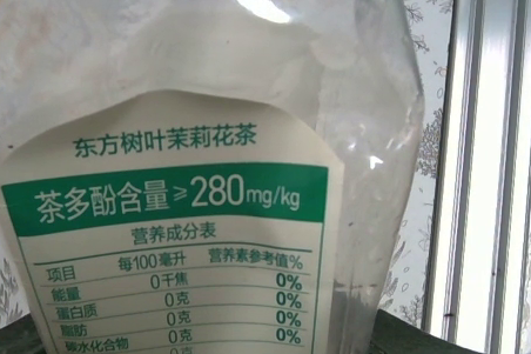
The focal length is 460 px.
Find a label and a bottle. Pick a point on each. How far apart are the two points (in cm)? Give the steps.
Label: pixel (176, 251), depth ≈ 6.0 cm
Bottle: pixel (197, 106), depth ≈ 5.2 cm
Difference in the image plane ≈ 1.7 cm
Depth difference = 6.0 - 5.2 = 0.8 cm
Distance = √(difference in the image plane² + depth difference²) = √(1.7² + 0.8²) = 1.9 cm
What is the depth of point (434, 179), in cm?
34.9
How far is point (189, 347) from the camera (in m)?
0.068
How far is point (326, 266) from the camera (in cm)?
6.2
